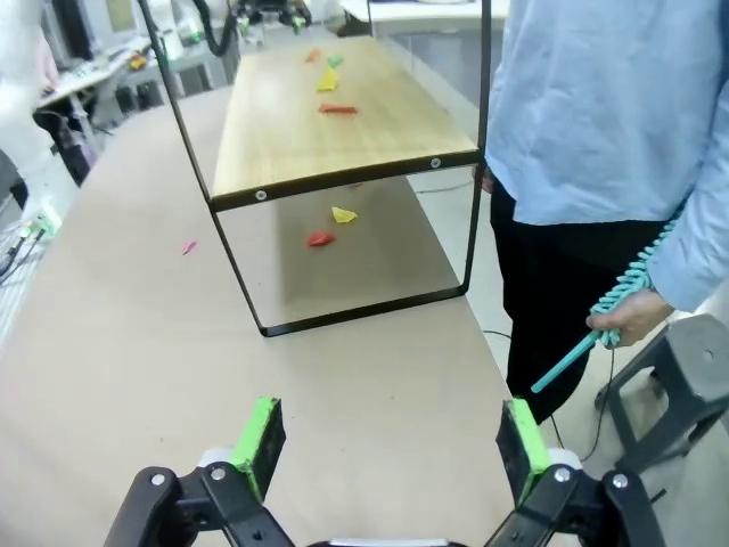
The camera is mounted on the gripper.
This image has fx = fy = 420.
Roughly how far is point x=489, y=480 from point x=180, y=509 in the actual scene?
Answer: approx. 0.234 metres
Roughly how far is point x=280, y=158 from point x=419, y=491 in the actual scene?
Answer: approx. 0.259 metres
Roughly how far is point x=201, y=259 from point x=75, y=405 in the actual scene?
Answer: approx. 0.246 metres
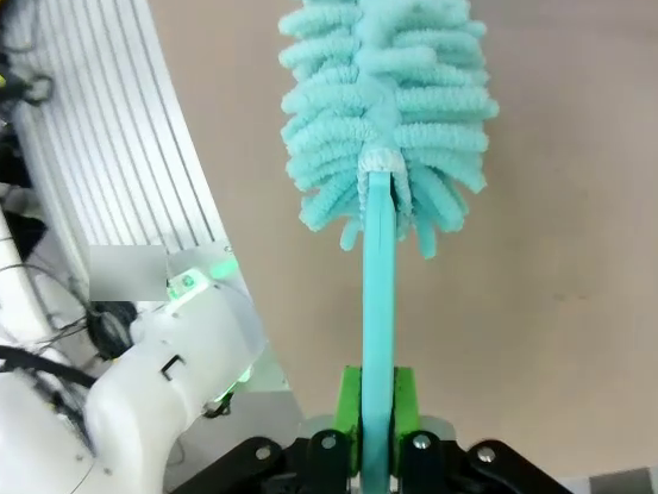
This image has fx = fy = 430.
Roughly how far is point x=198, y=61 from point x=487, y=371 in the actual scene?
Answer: approx. 0.354 metres
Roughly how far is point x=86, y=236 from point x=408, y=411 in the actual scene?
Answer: approx. 0.621 metres
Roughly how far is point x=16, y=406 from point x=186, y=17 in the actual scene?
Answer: approx. 0.364 metres
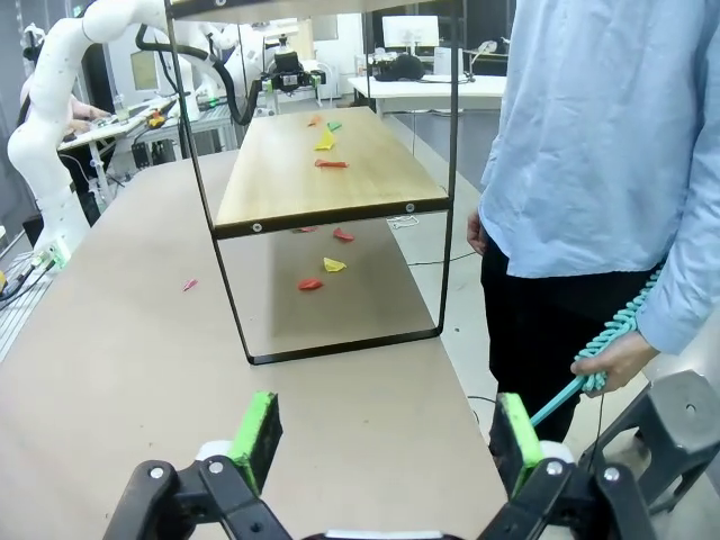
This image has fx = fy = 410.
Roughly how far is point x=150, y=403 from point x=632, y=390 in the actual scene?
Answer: approx. 1.416 metres
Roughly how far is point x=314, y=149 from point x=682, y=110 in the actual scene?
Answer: approx. 0.418 metres
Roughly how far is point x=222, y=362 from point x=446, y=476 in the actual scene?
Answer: approx. 0.266 metres
